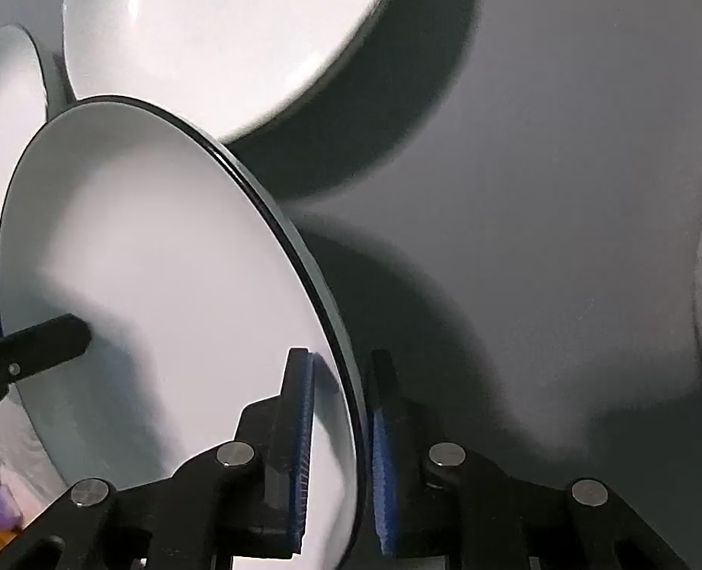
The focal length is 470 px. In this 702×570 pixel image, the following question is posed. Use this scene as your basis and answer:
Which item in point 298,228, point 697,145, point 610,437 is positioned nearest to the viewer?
point 697,145

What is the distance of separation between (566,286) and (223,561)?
122 millimetres

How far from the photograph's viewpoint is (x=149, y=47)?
17.0cm

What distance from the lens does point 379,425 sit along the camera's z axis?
0.306 feet

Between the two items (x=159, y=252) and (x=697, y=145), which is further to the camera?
(x=159, y=252)

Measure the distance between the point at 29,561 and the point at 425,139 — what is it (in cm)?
15.2

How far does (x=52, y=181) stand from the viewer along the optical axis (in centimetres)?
14.8

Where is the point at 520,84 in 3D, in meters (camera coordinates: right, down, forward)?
(0.054, -0.062, 0.132)

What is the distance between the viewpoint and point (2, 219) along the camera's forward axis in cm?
15.0

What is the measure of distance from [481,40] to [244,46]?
8.4cm

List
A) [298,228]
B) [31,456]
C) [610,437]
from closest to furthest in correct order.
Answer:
[610,437] → [298,228] → [31,456]

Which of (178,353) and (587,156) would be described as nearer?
(587,156)

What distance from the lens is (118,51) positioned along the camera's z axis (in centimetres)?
17.4

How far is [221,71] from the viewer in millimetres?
157

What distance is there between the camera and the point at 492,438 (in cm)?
15.4

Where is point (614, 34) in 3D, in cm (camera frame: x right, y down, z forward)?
(8.5, -7.7, 11.7)

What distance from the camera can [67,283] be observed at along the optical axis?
0.168 meters

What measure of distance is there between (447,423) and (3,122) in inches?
12.38

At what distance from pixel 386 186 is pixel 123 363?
12.3 cm

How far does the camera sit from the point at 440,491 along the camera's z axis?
0.244 feet

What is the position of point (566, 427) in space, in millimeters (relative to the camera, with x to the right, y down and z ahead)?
(73, 49, 143)

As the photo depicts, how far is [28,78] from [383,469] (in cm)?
27.9

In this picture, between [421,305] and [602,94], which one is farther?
[421,305]
